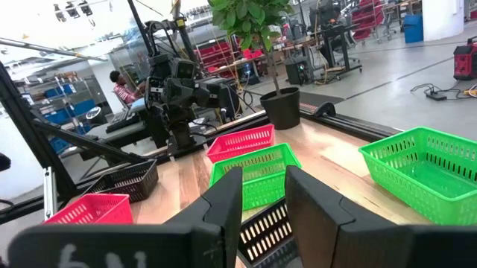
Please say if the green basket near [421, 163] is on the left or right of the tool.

right

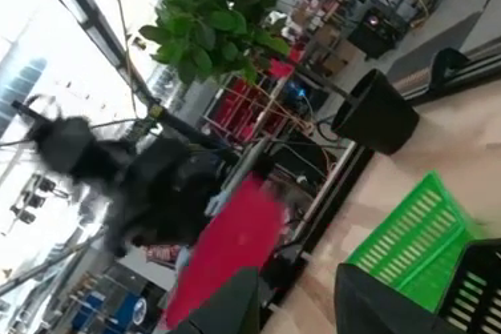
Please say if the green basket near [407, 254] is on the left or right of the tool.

right

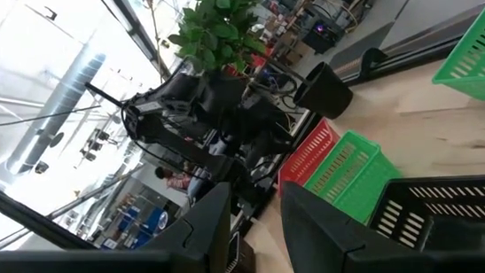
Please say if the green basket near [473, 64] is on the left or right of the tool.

right

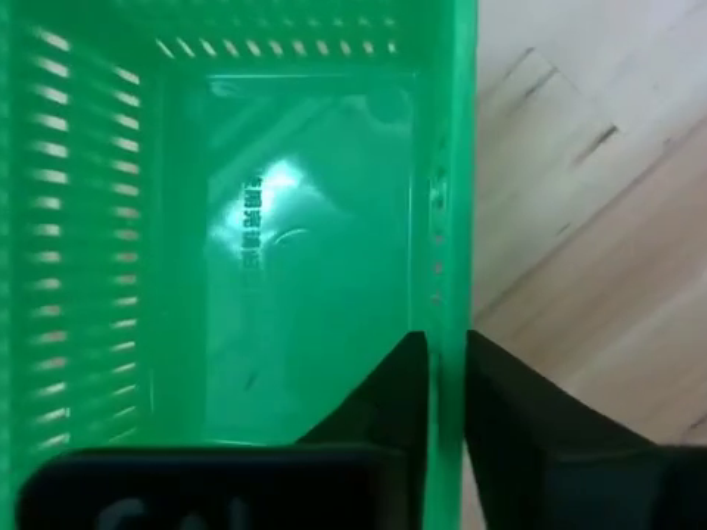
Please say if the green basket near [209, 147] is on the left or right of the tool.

left

